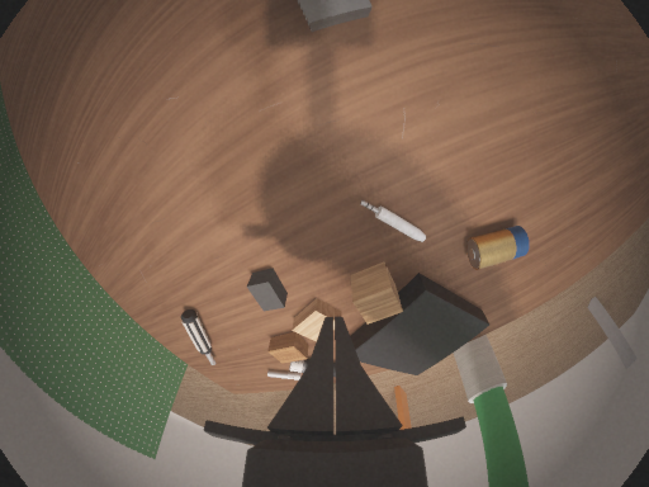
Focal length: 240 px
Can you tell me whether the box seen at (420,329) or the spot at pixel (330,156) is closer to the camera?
The spot at pixel (330,156)
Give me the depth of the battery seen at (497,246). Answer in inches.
5.7 in
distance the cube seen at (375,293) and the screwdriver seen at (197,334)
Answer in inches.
7.8 in
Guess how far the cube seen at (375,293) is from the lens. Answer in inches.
6.4 in
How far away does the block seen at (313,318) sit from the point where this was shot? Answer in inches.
7.9 in
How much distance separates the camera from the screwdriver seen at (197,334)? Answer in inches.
8.9 in
